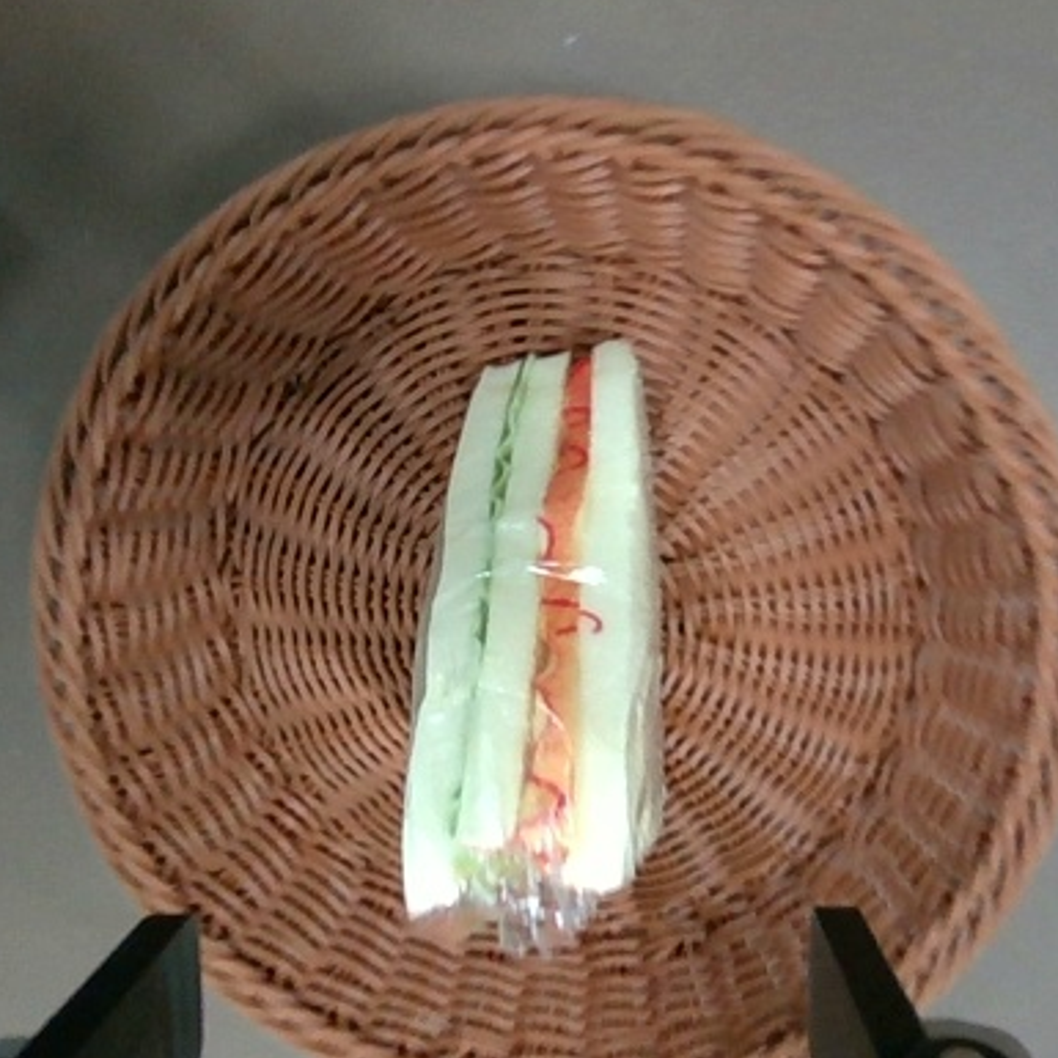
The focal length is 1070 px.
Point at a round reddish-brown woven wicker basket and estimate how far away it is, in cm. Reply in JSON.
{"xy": [867, 408], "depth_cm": 31.5}
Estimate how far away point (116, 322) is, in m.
0.276
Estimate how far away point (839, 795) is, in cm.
33.4
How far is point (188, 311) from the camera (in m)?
0.277
